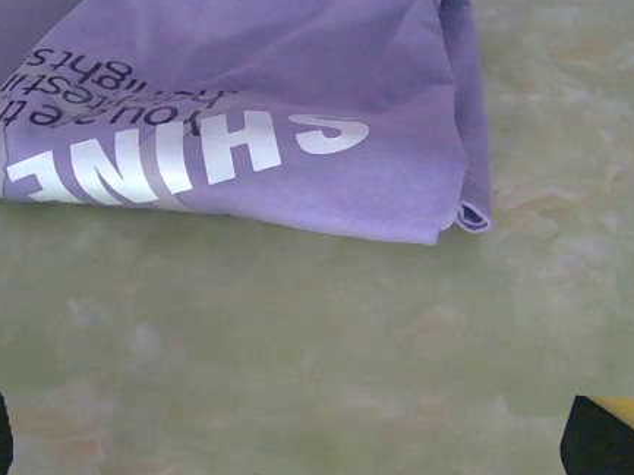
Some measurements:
the lavender t-shirt at pixel [249, 106] separation from fingertips - 0.147 m
